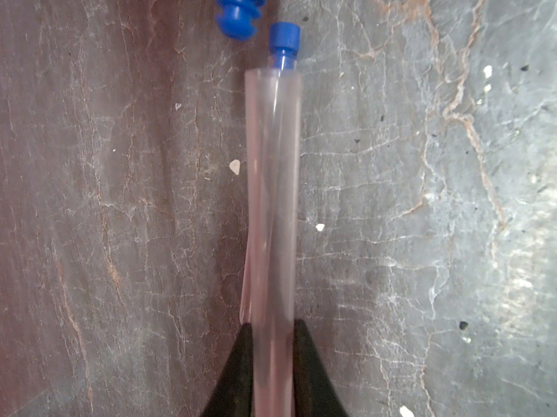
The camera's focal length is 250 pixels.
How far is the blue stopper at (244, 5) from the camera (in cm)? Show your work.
Real size ≈ 1.3 cm
Edges: (219, 5), (262, 5)
Apparent size = 262 - 219 = 43 px
Distance from the camera = focal length · real size / apparent size = 250 · 1.3 / 43 = 7.6 cm
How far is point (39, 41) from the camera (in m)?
0.240
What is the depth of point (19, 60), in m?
0.261
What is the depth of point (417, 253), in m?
0.121
